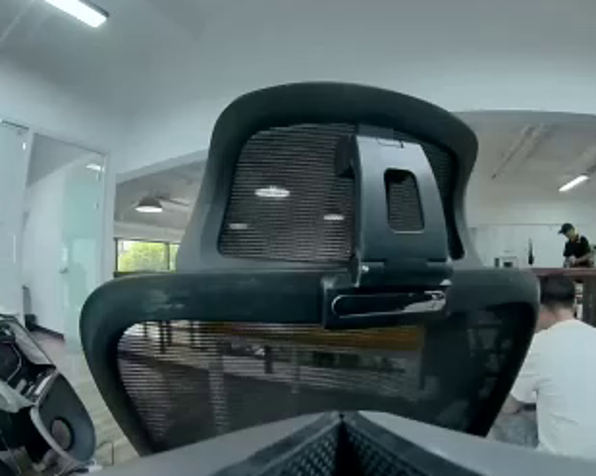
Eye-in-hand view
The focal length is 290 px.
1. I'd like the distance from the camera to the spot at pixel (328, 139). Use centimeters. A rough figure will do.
24 cm
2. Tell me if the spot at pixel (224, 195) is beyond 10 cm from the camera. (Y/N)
Y
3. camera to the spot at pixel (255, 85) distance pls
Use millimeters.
2508 mm
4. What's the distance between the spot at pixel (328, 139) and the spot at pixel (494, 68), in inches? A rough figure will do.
90 in
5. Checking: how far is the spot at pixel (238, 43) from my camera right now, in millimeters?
2647 mm
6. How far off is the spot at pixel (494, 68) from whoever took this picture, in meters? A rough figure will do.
1.67 m
